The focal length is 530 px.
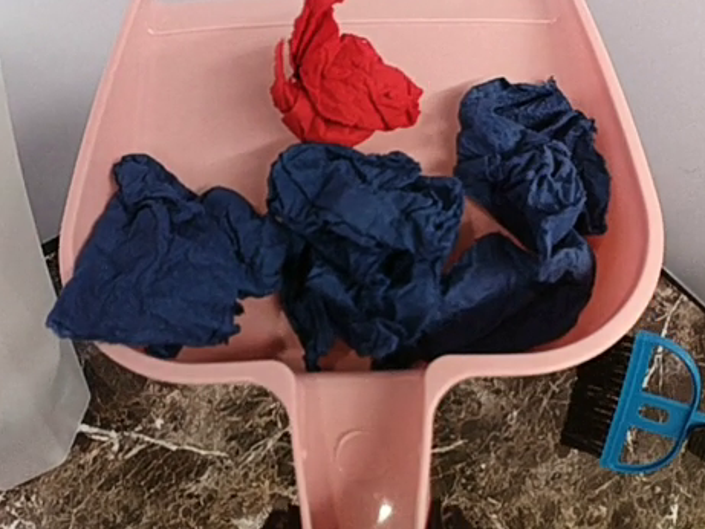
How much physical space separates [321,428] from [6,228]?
0.22 m

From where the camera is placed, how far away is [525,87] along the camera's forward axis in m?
0.13

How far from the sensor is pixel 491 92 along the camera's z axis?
5.18 inches

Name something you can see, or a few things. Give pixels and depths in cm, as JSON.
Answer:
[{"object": "pink dustpan", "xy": [624, 239], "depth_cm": 11.2}]

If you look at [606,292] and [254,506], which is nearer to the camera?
[606,292]

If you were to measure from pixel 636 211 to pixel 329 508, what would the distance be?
0.09 meters

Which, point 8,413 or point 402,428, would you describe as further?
point 8,413

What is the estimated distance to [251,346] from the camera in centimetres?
12.4

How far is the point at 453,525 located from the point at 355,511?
1.8cm

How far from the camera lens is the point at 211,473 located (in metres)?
0.38

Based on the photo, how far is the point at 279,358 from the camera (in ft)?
0.41

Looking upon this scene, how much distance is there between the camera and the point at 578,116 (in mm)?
125

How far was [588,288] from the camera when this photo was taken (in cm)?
11.7

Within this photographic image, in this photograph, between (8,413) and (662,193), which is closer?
(8,413)

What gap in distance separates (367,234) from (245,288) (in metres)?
0.03

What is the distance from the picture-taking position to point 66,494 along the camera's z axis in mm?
344

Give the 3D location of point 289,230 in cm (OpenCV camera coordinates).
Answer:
(-1.4, -0.8, 12.1)

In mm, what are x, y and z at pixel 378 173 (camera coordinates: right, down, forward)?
(6, -21, 121)
